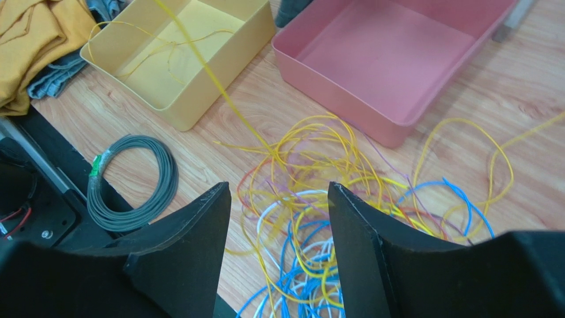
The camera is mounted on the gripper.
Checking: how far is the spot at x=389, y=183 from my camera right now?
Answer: Its depth is about 30.4 cm.
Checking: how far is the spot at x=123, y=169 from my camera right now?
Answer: Its depth is about 36.6 cm.
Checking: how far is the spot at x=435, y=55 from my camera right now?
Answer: Its depth is about 35.4 cm.
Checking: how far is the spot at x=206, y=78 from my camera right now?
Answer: Its depth is about 34.3 cm.
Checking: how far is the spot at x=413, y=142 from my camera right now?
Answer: Its depth is about 31.7 cm.
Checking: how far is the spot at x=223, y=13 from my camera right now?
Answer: Its depth is about 44.5 cm.
